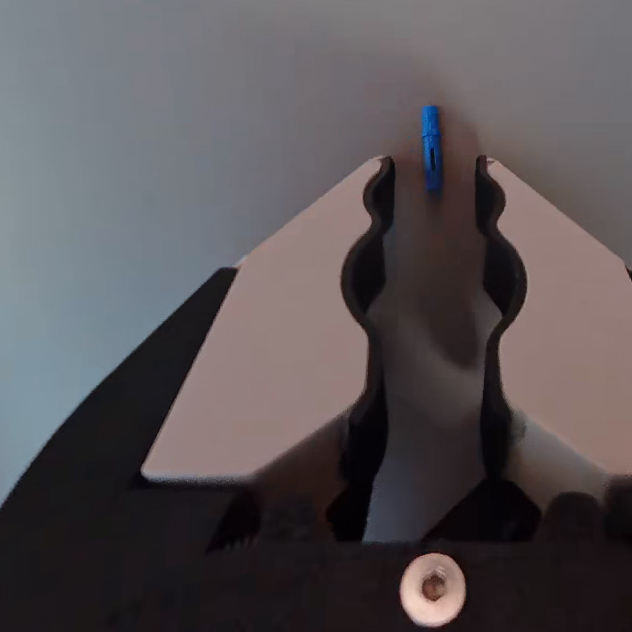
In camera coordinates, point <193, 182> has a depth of 0.162 m.
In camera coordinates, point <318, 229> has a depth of 0.106 m.
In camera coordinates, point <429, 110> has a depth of 0.142 m.
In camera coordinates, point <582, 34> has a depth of 0.135 m.
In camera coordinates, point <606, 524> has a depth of 0.064 m.
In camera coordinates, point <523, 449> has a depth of 0.070 m.
